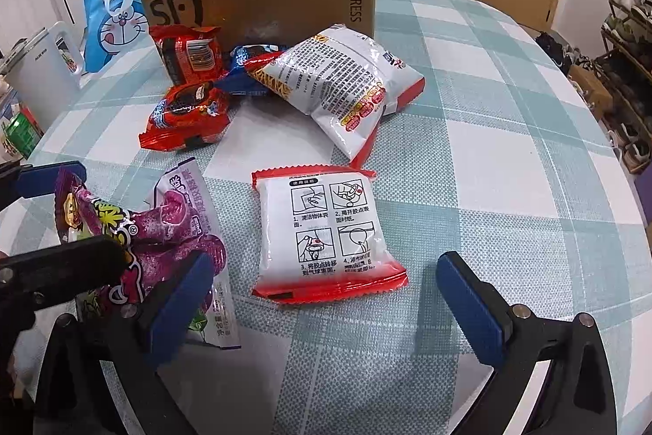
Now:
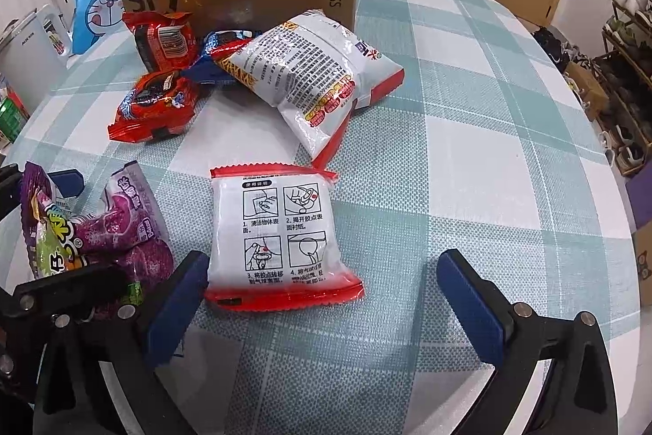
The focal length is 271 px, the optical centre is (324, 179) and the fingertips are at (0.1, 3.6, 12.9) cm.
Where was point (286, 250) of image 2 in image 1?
[338, 240]
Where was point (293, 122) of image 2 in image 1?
[328, 128]
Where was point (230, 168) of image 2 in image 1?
[272, 171]
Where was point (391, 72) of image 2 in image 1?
[414, 80]
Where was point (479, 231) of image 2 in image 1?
[504, 221]
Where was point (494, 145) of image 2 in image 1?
[510, 145]
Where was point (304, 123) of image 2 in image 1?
[340, 127]
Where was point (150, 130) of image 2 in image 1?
[183, 139]
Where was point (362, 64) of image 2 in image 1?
[390, 72]
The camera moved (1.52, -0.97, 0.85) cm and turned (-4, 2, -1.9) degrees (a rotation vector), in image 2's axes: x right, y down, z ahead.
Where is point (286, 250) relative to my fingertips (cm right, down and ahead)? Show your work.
Match in image 1: (338, 240)
Lens distortion: small
With the camera's turn undone = (338, 240) rotated by (4, -2, 1.9) degrees = (327, 221)
Parallax in x = 327 - 286 = 41 px
Pixels from centre = 327 - 324 = 3 px
Depth = (focal length * move right - pixels from centre * move ahead) / parallax = (271 * 1.52 - 3 * 0.85) / 41 = (411.92 - 2.55) / 41 = 409.37 / 41 = 10.0 cm
Right of the camera = (x - centre x) * depth / focal length = (286 - 324) * 10.0 / 271 = -1.4 cm
Down from the camera = (y - centre y) * depth / focal length = (250 - 179) * 10.0 / 271 = 2.6 cm
Offset = (right, down, depth) - fingertips = (-1.4, 2.6, 10.0) - (0.1, 3.6, 12.9) = (-1.5, -1.0, -2.9) cm
Would the fingertips close on that exact spot? maybe
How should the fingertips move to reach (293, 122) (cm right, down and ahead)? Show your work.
Match in image 1: (328, 128)
Lens distortion: small
With the camera's turn undone = (328, 128) rotated by (4, -2, 1.9) degrees = (321, 108)
Parallax in x = 321 - 293 = 28 px
Pixels from centre = 321 - 324 = -3 px
Depth = (focal length * move right - pixels from centre * move ahead) / parallax = (271 * 1.52 - (-3) * 0.85) / 28 = (411.92 - (-2.55)) / 28 = 414.47 / 28 = 14.8 cm
Right of the camera = (x - centre x) * depth / focal length = (293 - 324) * 14.8 / 271 = -1.7 cm
Down from the camera = (y - centre y) * depth / focal length = (122 - 179) * 14.8 / 271 = -3.1 cm
Offset = (right, down, depth) - fingertips = (-1.7, -3.1, 14.8) - (0.1, 3.6, 12.9) = (-1.8, -6.7, 1.9) cm
Would the fingertips close on that exact spot? no
